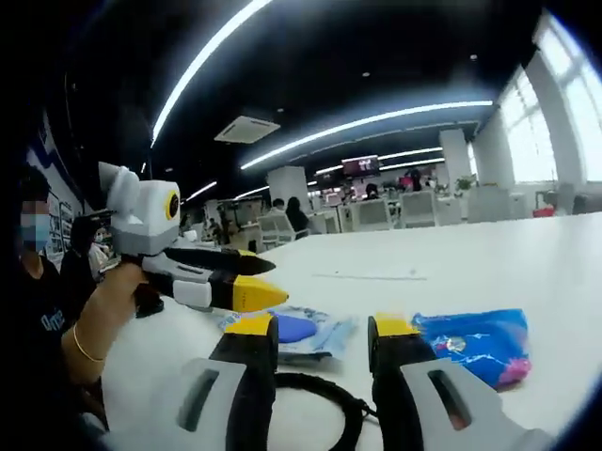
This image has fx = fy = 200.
> Say the depth of the spot at pixel (419,116). Answer in a sentence.
Its depth is about 12.8 feet.
> Say the depth of the spot at pixel (448,270). Answer in a sentence.
Its depth is about 1.2 feet.
> Say the depth of the spot at pixel (238,90). Answer in a sentence.
Its depth is about 7.0 feet.
> Say the depth of the spot at pixel (308,267). Answer in a sentence.
Its depth is about 2.0 feet.
> Say the depth of the spot at pixel (300,340). Answer in a sentence.
Its depth is about 0.8 feet.
> Say the depth of the spot at pixel (234,118). Answer in a sentence.
Its depth is about 8.9 feet.
> How far from the spot at pixel (300,340) is the spot at pixel (238,90)? Answer in a sentence.
They're about 10.0 feet apart.
